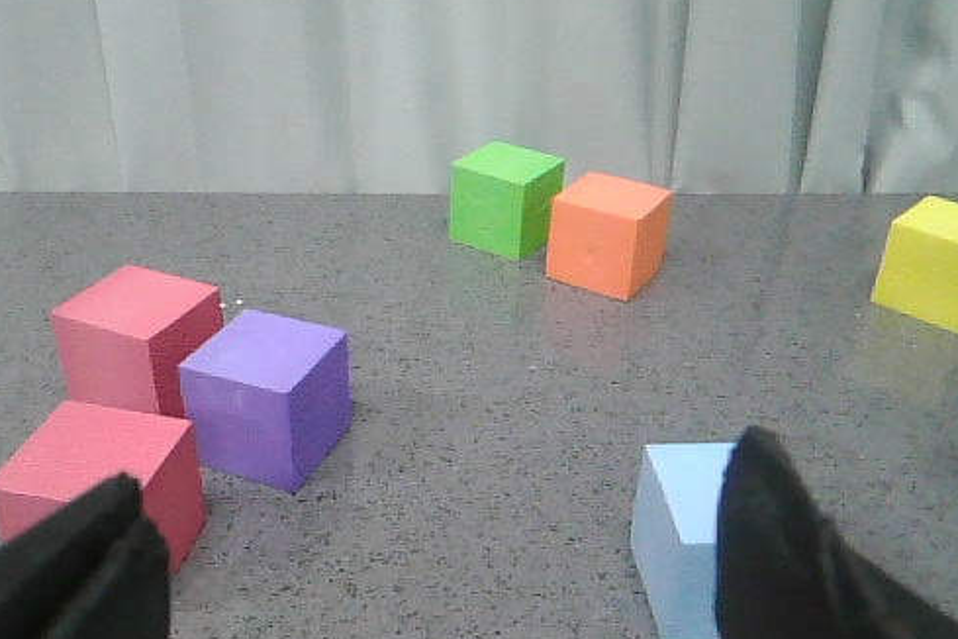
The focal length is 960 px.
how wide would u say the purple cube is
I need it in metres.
~0.091 m.

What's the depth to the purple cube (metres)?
~0.445 m.

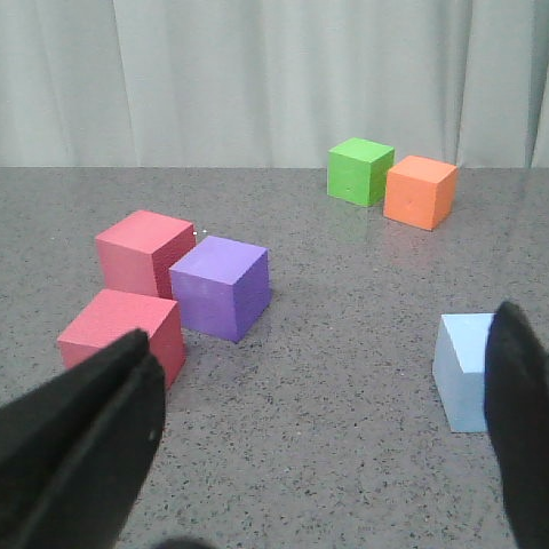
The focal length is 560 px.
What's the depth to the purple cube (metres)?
~0.444 m.

